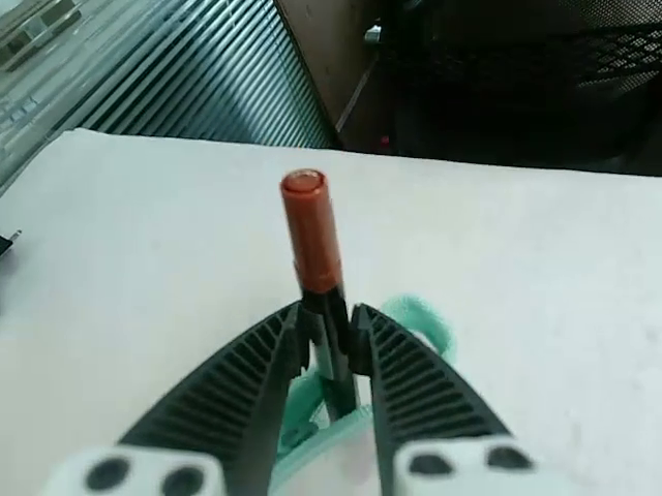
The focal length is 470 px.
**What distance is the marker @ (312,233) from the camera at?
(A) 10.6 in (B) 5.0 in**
B

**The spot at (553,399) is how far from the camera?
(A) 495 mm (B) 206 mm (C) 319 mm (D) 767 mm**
C

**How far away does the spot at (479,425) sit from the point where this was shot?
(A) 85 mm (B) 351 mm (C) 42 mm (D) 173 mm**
A

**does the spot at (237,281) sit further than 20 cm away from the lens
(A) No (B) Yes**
B

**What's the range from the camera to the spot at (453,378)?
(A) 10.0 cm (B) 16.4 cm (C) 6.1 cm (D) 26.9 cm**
A

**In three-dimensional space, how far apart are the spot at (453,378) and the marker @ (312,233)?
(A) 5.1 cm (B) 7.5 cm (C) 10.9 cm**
A

